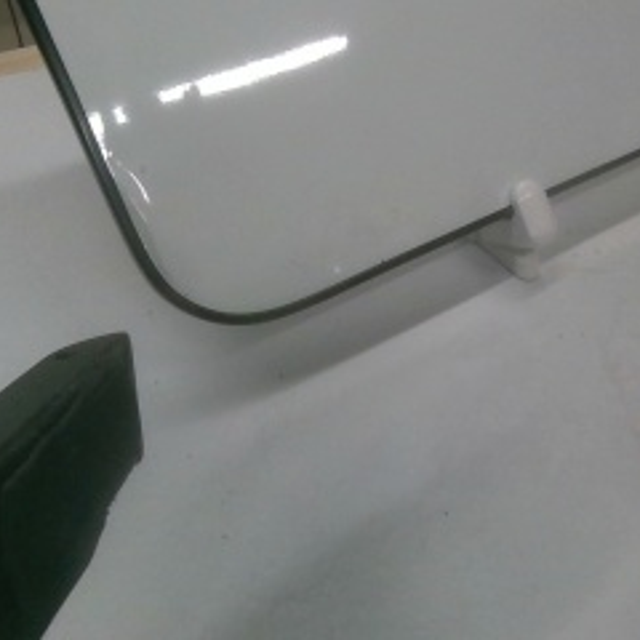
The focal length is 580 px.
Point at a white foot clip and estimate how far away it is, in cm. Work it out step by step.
Location: (513, 238)
Edges: (502, 261), (548, 203)
Span in pixels = sqrt((548 - 502)^2 + (261 - 203)^2) = 74 px
Real span: about 2.6 cm
Depth = focal length * real span / span in pixels = 580 * 2.6 / 74 = 20.4 cm
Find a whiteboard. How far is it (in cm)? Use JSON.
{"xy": [313, 132], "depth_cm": 16.7}
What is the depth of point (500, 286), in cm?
21.0
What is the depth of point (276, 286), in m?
0.166
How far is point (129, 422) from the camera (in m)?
0.087
